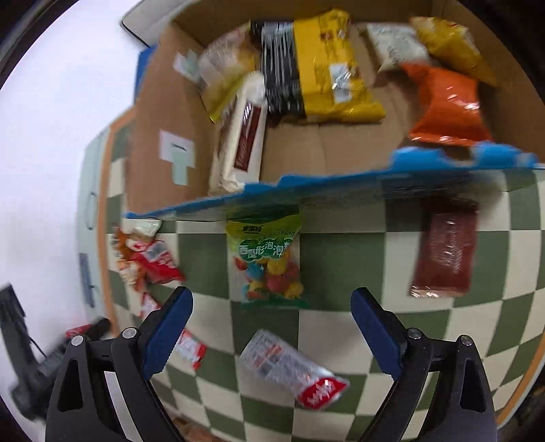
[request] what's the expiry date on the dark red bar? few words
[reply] Can't tell from the photo.
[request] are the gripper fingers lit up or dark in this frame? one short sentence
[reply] The fingers look dark, nearly black.
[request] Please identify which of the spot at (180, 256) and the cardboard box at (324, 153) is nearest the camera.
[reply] The cardboard box at (324, 153).
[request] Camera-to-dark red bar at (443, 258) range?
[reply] Around 15.1 cm.
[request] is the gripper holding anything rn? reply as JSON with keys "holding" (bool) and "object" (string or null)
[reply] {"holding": false, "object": null}
